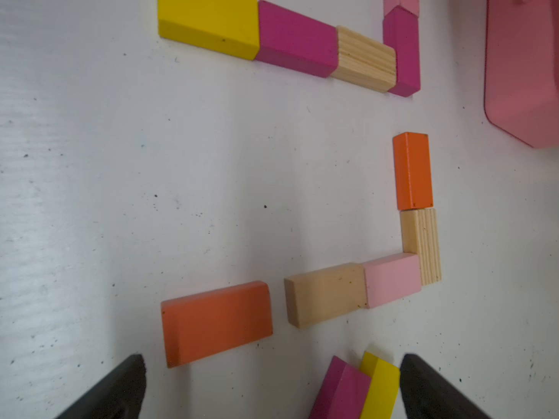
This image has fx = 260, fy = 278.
I'd like the distance from the camera to the pink block located at 297,40. Use mm. Return JSON.
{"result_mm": 179}
I need the length of the orange block located at 213,321. Use mm. Return JSON.
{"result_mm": 60}
Would you mind estimating how wide the orange block located at 213,321 is, in mm? Return JSON.
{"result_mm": 33}
